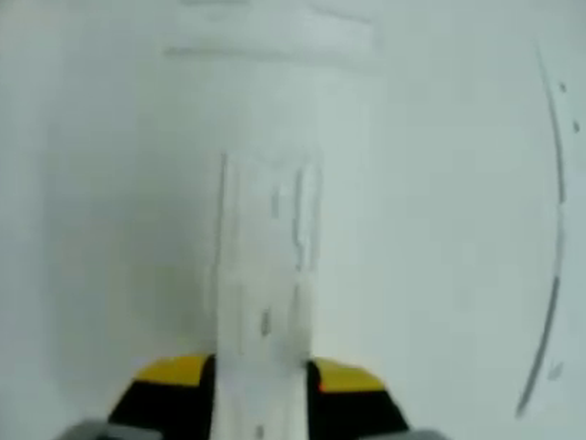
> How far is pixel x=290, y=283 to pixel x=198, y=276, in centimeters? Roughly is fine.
4 centimeters
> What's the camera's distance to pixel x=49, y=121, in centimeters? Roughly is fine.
10 centimeters
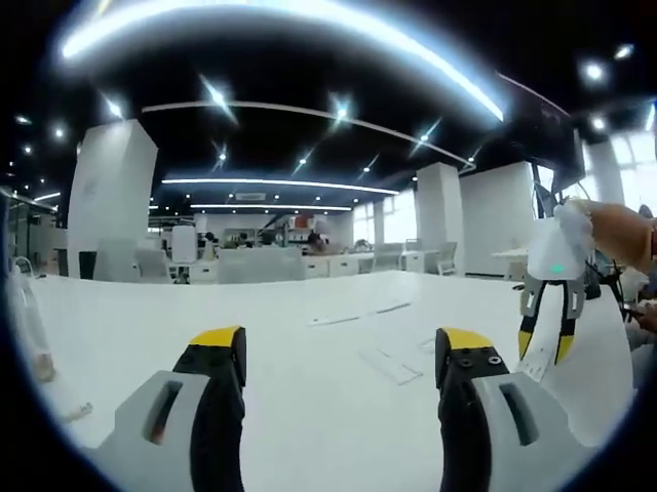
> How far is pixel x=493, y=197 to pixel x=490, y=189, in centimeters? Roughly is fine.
21 centimeters
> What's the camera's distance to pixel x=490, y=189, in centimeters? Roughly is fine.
393 centimeters
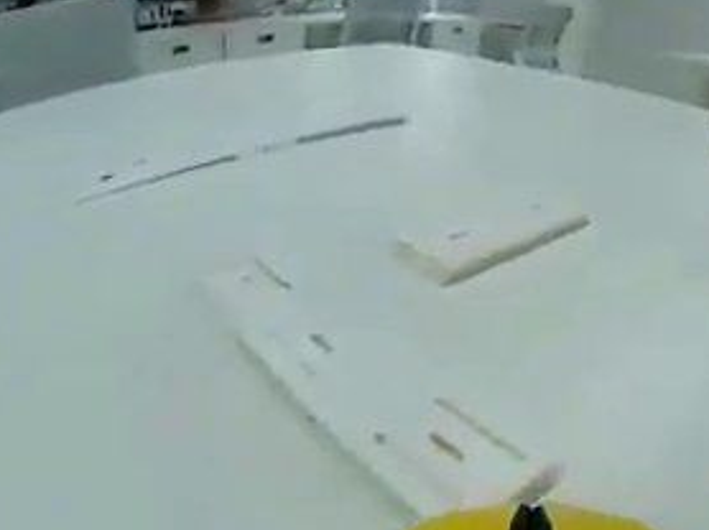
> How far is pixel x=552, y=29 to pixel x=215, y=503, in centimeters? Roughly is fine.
374 centimeters
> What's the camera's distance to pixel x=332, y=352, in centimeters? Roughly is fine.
18 centimeters
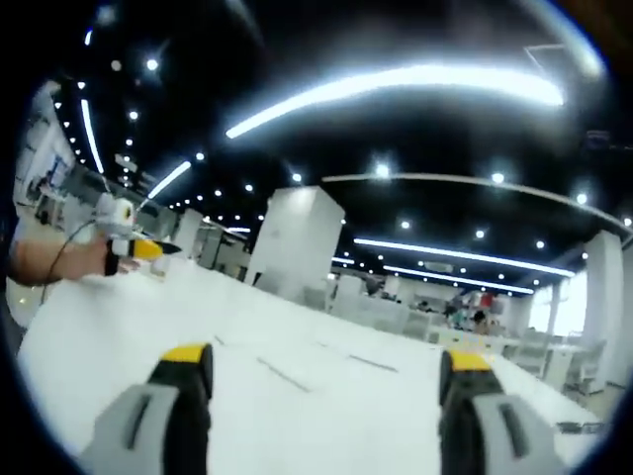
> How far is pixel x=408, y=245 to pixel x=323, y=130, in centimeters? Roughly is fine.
371 centimeters
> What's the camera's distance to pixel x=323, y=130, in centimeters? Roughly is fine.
251 centimeters
